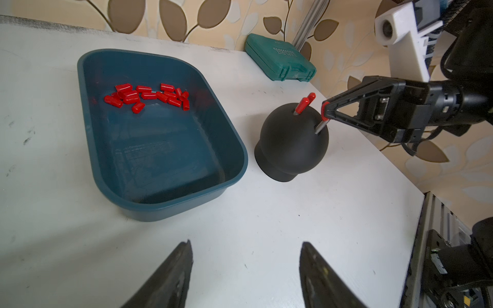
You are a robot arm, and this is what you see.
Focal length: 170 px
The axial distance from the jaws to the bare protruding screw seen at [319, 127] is 20 cm.
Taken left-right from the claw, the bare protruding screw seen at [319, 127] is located 12 cm right.
